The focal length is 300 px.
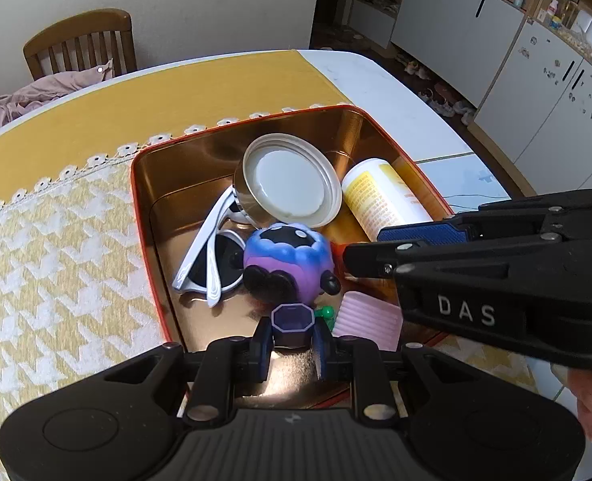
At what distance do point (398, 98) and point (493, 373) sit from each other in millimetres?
358

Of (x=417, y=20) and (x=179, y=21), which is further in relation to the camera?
(x=417, y=20)

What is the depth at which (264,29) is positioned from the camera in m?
0.947

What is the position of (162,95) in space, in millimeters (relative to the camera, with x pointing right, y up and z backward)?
(-159, 176, -308)

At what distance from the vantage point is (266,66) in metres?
0.364

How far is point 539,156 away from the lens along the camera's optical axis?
50.19 inches

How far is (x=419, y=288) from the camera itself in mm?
88

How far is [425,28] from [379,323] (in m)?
2.337

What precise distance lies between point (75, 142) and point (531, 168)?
6.618ft

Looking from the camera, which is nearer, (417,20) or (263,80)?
(263,80)

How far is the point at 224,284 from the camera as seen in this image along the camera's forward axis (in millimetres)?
182

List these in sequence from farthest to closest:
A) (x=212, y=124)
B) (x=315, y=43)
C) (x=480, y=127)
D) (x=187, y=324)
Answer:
1. (x=315, y=43)
2. (x=480, y=127)
3. (x=212, y=124)
4. (x=187, y=324)

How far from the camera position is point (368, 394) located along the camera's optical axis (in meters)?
0.066

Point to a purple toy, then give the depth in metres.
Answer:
[290, 261], 0.150 metres

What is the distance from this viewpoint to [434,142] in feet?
1.075

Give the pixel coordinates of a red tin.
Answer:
[146, 225]

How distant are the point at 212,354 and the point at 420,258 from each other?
7.7cm

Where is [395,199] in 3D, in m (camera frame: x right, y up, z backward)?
(0.065, 0.027, -0.190)

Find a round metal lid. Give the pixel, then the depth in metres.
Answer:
(290, 182), 0.203 metres

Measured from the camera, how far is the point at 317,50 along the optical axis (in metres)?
0.419
